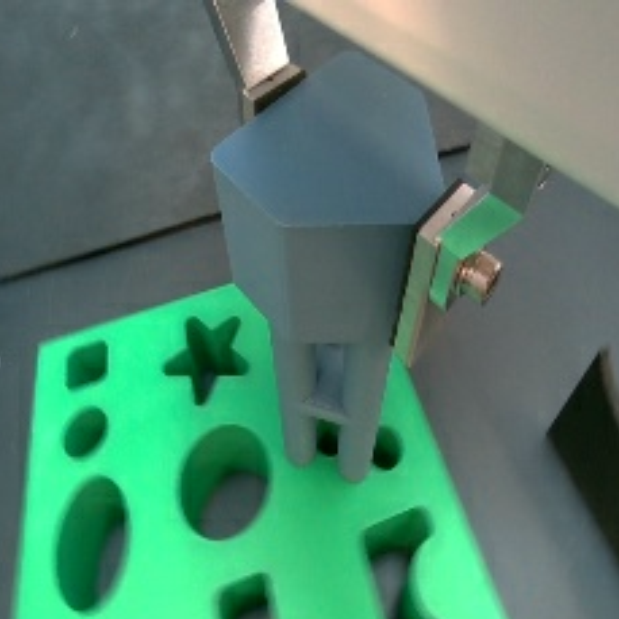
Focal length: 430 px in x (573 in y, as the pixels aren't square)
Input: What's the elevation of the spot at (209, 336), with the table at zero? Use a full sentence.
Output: Relative to the table, the height of the spot at (209, 336) is 4 cm.
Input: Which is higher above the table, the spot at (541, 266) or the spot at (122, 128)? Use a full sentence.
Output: Of the spot at (541, 266) and the spot at (122, 128), the spot at (122, 128) is higher.
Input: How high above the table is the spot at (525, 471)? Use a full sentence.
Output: The spot at (525, 471) is 0 cm above the table.
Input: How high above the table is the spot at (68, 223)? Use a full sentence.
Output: The spot at (68, 223) is 2 cm above the table.
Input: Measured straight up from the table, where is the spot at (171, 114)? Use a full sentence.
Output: Measured up from the table, the spot at (171, 114) is at 6 cm.
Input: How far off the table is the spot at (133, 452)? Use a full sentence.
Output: Relative to the table, the height of the spot at (133, 452) is 5 cm.
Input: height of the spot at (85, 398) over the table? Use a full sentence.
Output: Measured up from the table, the spot at (85, 398) is at 5 cm.
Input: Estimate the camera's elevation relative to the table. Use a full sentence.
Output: The lens's height over the table is 27 cm.
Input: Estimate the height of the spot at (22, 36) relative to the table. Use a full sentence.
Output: The spot at (22, 36) is 12 cm above the table.
